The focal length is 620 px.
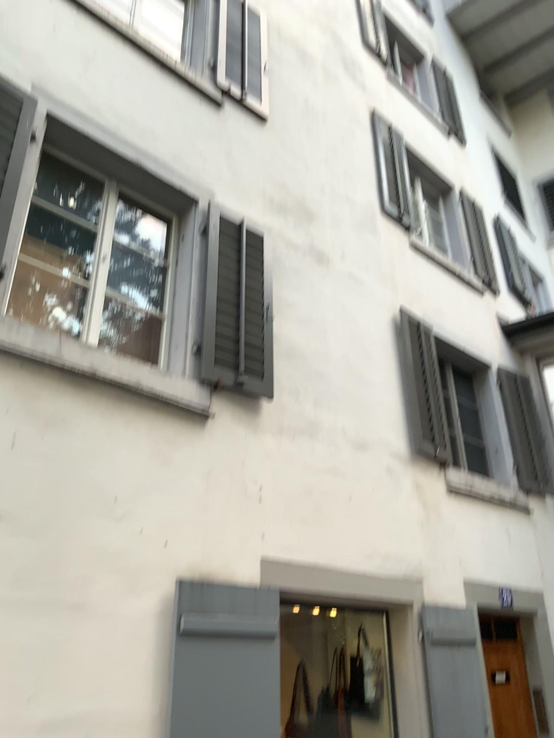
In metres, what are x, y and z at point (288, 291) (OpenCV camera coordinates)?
(0.08, -0.57, 4.64)

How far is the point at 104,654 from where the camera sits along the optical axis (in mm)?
2760

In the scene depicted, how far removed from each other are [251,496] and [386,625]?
1.62 metres

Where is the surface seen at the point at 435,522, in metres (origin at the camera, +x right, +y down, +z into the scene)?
(1.24, 1.22, 4.86)

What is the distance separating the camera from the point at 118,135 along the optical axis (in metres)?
3.94

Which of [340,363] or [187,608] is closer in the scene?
[187,608]

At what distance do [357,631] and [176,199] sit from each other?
10.9 feet

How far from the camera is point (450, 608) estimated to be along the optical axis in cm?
453

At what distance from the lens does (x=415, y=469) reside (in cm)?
497

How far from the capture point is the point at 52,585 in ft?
8.89

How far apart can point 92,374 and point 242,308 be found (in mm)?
1272

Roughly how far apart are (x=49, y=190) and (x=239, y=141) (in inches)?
62.4

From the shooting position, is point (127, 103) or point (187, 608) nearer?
point (187, 608)

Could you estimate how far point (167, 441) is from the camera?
134 inches

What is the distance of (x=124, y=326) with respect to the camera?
3832 millimetres

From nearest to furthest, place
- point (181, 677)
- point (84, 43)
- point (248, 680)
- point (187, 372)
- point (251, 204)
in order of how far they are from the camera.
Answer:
point (181, 677), point (248, 680), point (187, 372), point (84, 43), point (251, 204)

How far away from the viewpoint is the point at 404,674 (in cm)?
425

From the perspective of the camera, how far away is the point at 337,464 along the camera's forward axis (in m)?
4.36

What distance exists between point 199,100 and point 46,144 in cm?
144

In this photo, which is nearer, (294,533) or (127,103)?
(294,533)

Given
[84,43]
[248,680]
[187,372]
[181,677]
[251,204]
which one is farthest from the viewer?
[251,204]

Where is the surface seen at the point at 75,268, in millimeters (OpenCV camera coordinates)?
(-1244, -606, 3777)

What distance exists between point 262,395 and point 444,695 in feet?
7.84
